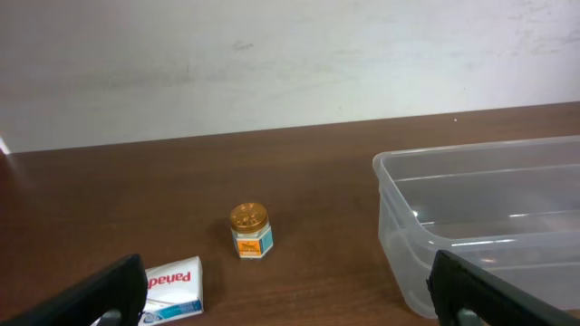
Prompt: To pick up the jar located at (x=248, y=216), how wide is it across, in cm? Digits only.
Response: 4

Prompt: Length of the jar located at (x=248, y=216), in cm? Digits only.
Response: 6

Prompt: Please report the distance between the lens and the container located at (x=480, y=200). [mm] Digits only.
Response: 326

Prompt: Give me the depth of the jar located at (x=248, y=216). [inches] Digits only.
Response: 12

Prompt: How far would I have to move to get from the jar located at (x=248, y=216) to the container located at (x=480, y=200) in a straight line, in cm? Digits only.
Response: 26

